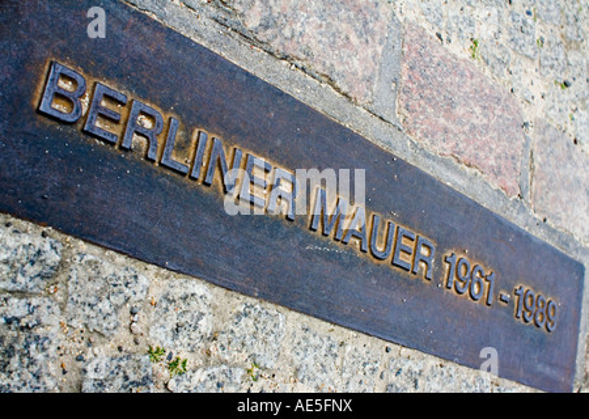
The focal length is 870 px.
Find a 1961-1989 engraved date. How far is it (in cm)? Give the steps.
Pixel: (486, 292)
Endpoints: (444, 259), (555, 320)
Apparent span = √((555 − 444)² + (320 − 259)²) = 127 px
Real span ≈ 15.6 cm
Distance = focal length × real span / apparent span = 870 × 15.6 / 127 = 106.9 cm
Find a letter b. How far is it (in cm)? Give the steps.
Pixel: (63, 93)
Endpoints: (60, 64), (63, 121)
Apparent span = √((63 − 60)² + (121 − 64)²) = 57 px
Real span ≈ 5.0 cm
Distance = focal length × real span / apparent span = 870 × 5.0 / 57 = 76.3 cm
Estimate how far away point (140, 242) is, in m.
0.800
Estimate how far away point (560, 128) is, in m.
1.225
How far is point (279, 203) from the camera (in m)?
0.890
